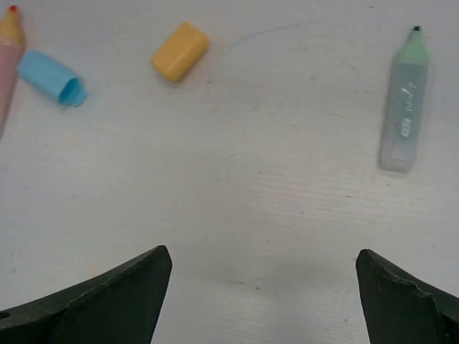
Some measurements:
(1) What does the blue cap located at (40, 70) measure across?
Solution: 2.3 cm
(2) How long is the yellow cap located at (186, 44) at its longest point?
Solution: 4.1 cm
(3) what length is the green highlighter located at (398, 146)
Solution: 10.4 cm
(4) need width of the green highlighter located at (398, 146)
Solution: 2.3 cm
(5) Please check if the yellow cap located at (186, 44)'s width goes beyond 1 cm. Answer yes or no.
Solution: Yes
